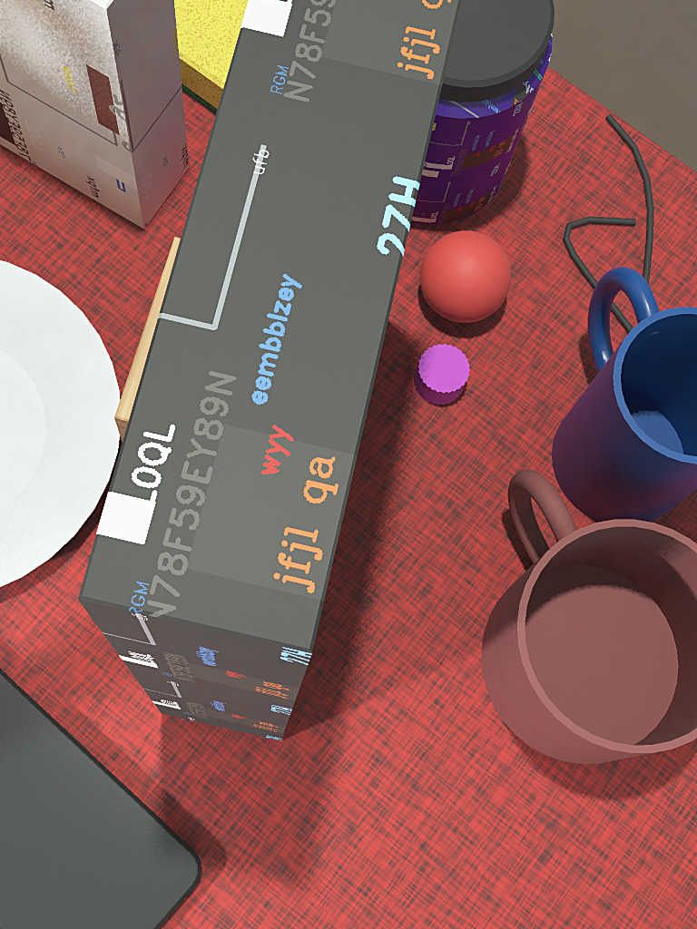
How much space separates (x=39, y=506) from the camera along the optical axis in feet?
1.882

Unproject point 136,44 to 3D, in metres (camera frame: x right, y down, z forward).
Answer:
(-0.082, -0.162, 0.498)

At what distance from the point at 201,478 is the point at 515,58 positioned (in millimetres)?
300

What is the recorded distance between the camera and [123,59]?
0.494 metres

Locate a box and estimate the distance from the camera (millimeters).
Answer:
[267,357], 305 millimeters

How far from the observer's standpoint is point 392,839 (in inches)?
21.88

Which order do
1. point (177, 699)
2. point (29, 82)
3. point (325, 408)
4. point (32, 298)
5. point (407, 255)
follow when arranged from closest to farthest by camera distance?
1. point (325, 408)
2. point (177, 699)
3. point (29, 82)
4. point (32, 298)
5. point (407, 255)

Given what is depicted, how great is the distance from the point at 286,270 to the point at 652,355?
0.290 m

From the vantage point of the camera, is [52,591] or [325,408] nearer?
[325,408]

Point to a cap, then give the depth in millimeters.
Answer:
(441, 374), 597 millimeters

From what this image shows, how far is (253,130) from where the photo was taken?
32.1 centimetres

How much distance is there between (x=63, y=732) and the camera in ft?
1.806

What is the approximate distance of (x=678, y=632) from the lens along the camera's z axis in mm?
578

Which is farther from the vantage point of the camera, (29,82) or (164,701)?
(29,82)

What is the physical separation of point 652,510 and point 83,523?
25.0 cm

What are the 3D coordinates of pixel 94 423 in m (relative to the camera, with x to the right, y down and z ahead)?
(-0.114, -0.019, 0.581)

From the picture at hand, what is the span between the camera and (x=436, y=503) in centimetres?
59.8

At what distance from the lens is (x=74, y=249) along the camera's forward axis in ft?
2.032

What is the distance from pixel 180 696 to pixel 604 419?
20.1cm
